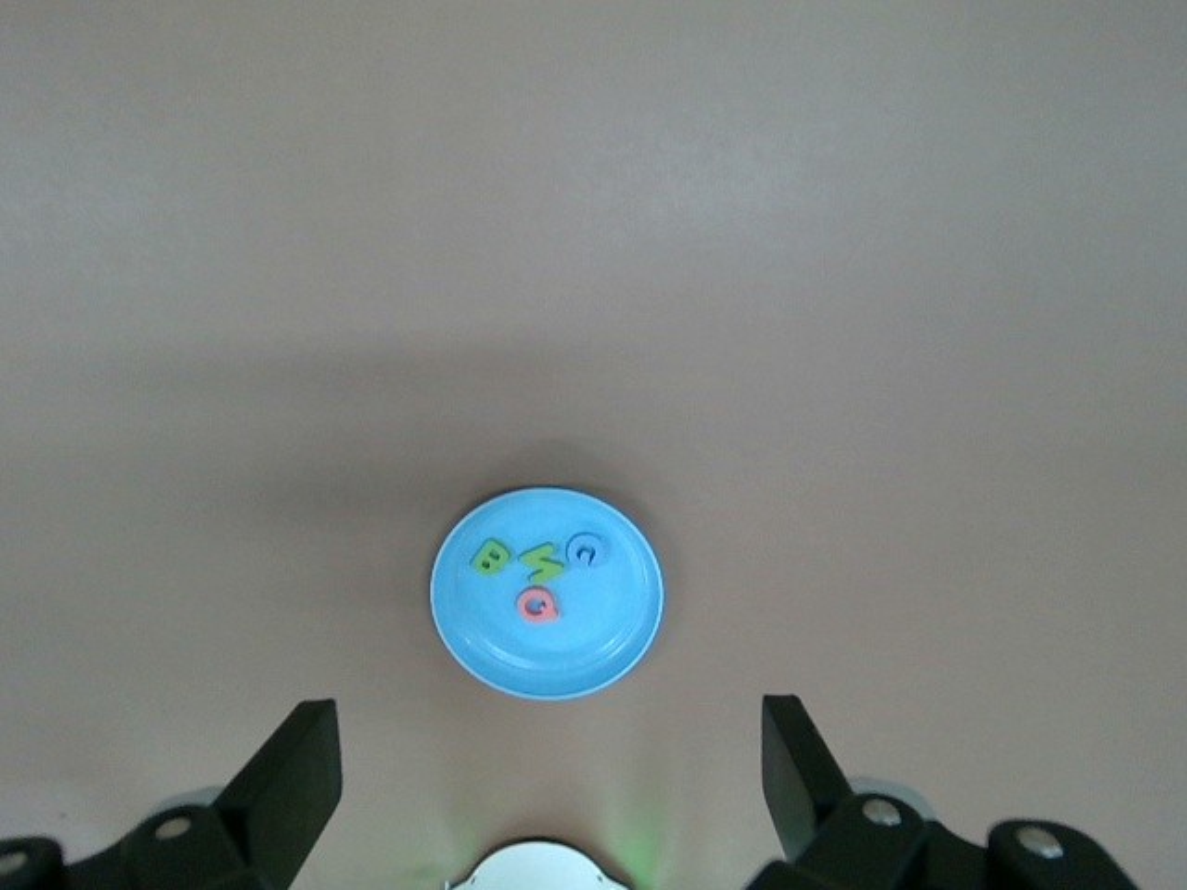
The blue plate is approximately 0.198 metres in width.
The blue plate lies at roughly 0.626 metres from the camera.
